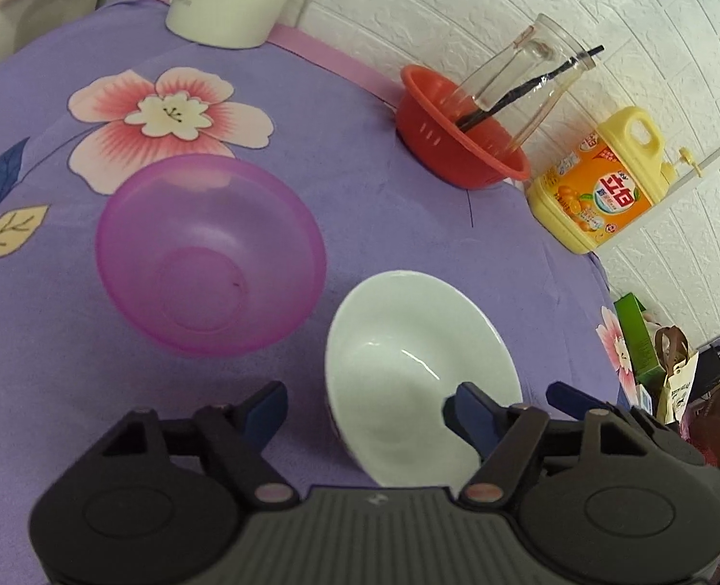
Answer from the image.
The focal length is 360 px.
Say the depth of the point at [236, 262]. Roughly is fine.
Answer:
Around 185 mm.
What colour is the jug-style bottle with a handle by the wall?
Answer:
Yellow with an orange label
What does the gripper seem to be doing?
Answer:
Grasping a bowl
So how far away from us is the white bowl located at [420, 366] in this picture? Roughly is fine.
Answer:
About 193 mm from the camera.
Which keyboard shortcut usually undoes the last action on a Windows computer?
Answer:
Ctrl + Z
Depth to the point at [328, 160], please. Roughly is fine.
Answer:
274 mm or so.
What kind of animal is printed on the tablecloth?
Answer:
The tablecloth is printed with flowers and leaves, not an animal.
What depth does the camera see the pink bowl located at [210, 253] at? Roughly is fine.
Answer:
About 180 mm from the camera.
